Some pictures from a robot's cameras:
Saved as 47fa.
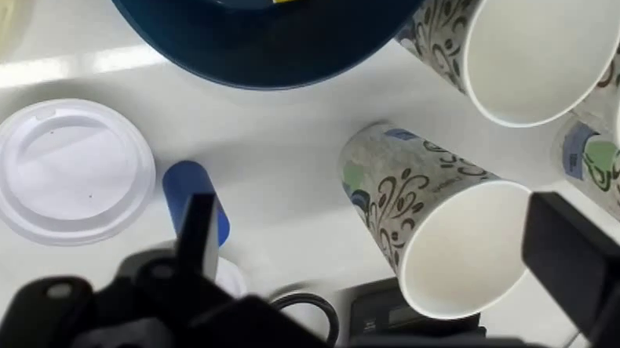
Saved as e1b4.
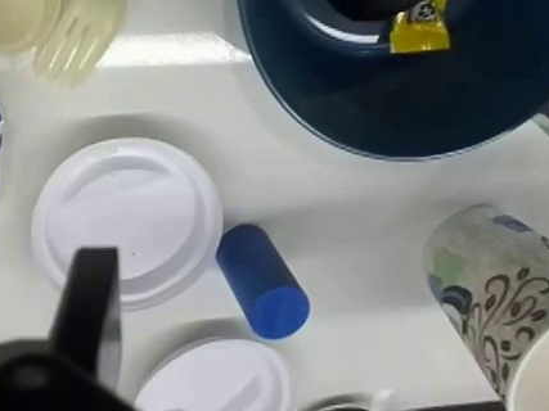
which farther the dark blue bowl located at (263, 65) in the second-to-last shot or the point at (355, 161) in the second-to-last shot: the point at (355, 161) in the second-to-last shot
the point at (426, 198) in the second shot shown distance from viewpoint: 50.9 cm
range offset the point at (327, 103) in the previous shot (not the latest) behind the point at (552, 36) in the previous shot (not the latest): 7.8 cm
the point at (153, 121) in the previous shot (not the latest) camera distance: 33.7 cm
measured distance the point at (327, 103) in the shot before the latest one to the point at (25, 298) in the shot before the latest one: 28.5 cm
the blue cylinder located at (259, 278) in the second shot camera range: 43.9 cm
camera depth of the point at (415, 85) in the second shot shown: 44.5 cm
